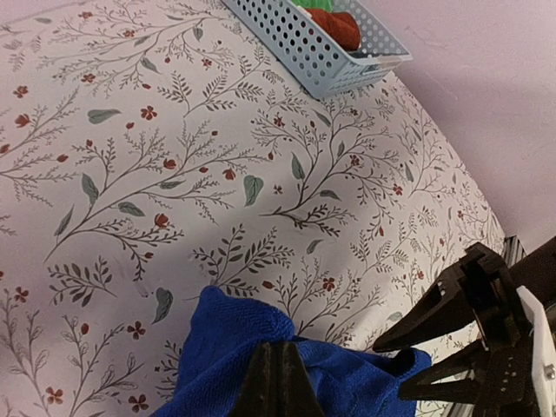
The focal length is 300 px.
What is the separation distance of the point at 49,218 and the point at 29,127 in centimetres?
9.4

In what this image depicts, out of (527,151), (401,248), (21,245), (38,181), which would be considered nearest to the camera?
(21,245)

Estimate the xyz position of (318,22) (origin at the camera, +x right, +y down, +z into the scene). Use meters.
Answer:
(0.059, -0.252, 0.354)

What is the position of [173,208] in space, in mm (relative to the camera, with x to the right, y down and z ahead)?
(-84, 4, 233)

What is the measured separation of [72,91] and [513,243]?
82.0 centimetres

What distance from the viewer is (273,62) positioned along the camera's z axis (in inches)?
14.57

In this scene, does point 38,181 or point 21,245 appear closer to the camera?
point 21,245

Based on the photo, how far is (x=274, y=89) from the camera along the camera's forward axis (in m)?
0.346

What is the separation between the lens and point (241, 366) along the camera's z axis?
94 millimetres

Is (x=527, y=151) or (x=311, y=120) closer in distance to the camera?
(x=311, y=120)

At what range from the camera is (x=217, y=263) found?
0.232 meters

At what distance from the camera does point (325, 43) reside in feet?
1.008

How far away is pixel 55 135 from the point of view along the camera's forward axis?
207 millimetres

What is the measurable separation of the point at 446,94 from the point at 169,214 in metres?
0.590

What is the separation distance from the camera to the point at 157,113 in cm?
26.2

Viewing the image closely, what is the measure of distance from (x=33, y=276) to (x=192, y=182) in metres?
0.155

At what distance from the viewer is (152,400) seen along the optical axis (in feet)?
0.544

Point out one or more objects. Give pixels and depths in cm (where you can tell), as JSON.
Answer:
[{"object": "basket", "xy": [321, 52], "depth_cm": 31.8}, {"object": "blue towel", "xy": [225, 357]}]
